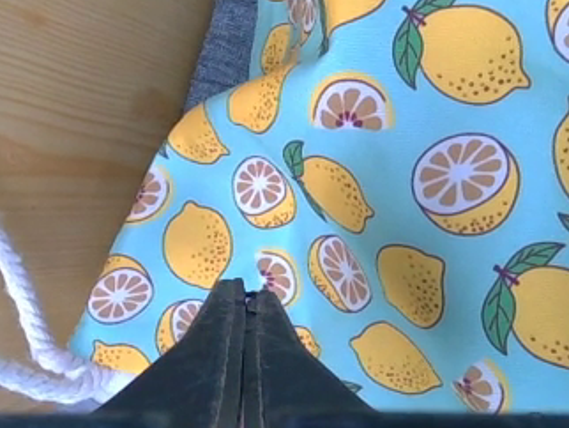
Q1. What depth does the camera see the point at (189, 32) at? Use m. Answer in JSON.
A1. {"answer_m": 0.246}

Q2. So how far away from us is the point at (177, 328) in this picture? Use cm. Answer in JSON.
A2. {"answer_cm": 19.3}

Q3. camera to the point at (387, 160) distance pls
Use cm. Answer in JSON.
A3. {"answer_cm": 14.5}

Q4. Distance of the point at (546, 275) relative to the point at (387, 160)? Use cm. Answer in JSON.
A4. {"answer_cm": 3.8}

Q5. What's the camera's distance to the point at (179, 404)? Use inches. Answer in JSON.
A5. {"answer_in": 3.3}

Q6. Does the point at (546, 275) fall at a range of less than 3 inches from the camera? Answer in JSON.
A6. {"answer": false}

